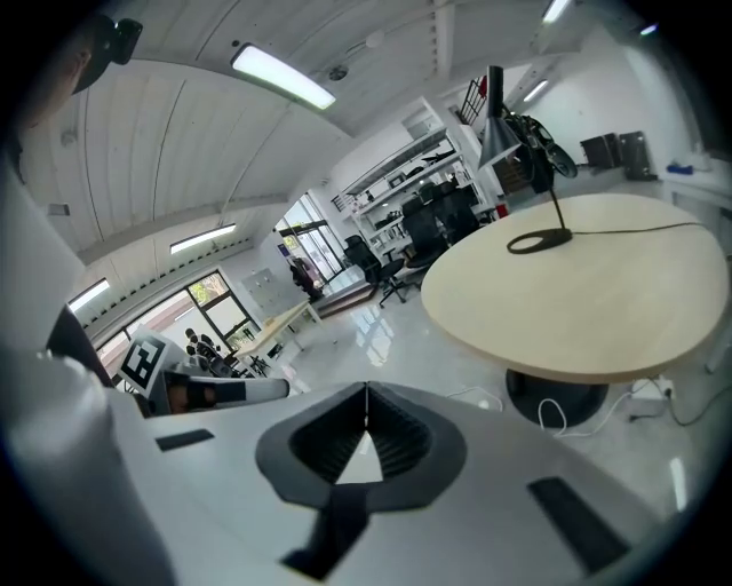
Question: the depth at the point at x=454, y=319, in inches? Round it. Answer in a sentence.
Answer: From the viewpoint of this photo, the point at x=454, y=319 is 14 inches away.

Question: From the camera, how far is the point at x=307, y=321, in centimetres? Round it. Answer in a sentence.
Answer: In camera coordinates, the point at x=307, y=321 has a depth of 453 centimetres.

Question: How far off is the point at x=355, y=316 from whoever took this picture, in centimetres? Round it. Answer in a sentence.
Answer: From the lens, the point at x=355, y=316 is about 297 centimetres away.

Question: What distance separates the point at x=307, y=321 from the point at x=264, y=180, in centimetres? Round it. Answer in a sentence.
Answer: The point at x=307, y=321 and the point at x=264, y=180 sit about 344 centimetres from each other.

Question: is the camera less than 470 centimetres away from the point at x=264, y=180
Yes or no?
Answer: yes

